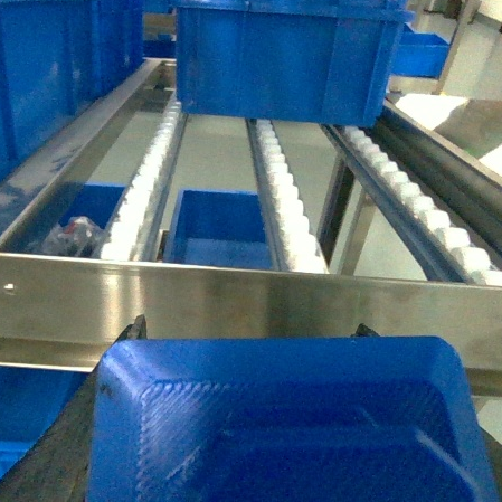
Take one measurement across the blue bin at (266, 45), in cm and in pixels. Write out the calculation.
True size ≈ 31.8 cm
Endpoints: (177, 45), (396, 45)
Apparent size = 396 - 177 = 219 px
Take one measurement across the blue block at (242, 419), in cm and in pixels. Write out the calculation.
True size ≈ 5.7 cm
Endpoints: (95, 419), (476, 419)
Apparent size = 476 - 95 = 381 px
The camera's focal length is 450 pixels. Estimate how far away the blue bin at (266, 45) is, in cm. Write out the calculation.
Depth = focal length * true size / apparent size = 450 * 31.8 / 219 = 65.3 cm
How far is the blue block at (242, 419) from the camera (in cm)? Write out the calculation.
Depth = focal length * true size / apparent size = 450 * 5.7 / 381 = 6.7 cm
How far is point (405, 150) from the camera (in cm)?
66.2
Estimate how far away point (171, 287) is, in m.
0.283
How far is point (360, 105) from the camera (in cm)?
70.0
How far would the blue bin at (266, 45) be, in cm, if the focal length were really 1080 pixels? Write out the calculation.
Depth = focal length * true size / apparent size = 1080 * 31.8 / 219 = 156.8 cm
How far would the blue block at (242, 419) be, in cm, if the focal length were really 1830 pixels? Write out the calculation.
Depth = focal length * true size / apparent size = 1830 * 5.7 / 381 = 27.4 cm
